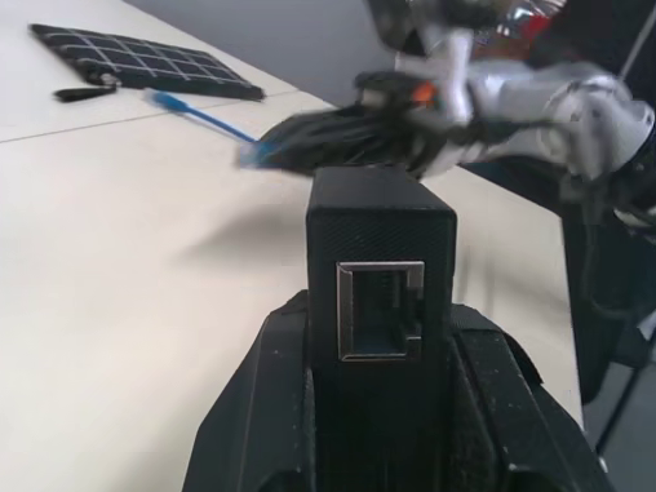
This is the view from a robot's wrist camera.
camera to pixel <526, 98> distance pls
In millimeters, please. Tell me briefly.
The z-distance from the camera to pixel <526, 98> is 326 mm.

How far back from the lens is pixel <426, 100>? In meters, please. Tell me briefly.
The camera is separated from pixel <426, 100> by 0.297 m.

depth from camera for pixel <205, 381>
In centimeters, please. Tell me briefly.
Seen from the camera, pixel <205, 381> lies at a depth of 21.0 cm.

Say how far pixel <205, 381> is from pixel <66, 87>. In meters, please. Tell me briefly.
Going straight from pixel <205, 381> to pixel <66, 87> covers 0.330 m.

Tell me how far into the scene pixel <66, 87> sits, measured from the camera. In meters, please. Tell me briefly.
In this image, the depth of pixel <66, 87> is roughly 0.424 m.

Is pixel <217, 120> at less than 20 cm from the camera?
Nope.

